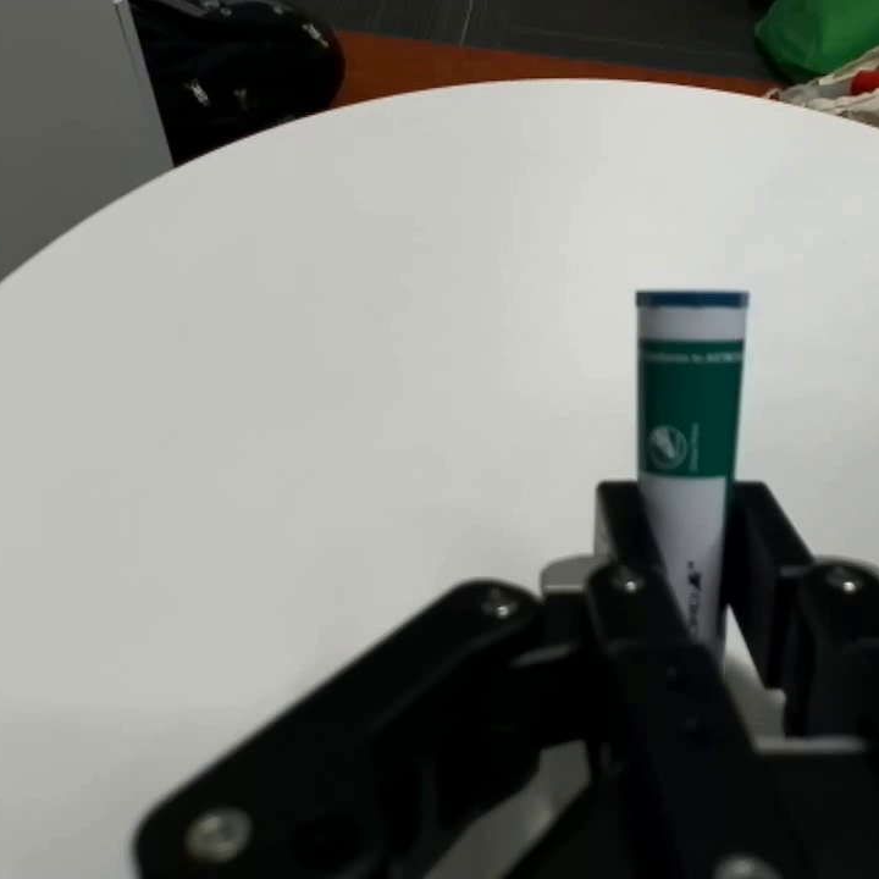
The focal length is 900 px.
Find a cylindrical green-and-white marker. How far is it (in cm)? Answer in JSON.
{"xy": [691, 321], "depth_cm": 15.2}
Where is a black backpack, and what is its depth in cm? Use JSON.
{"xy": [242, 56], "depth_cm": 139.5}
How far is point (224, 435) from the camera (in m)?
0.328
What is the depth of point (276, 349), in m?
0.355
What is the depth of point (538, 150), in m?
0.446
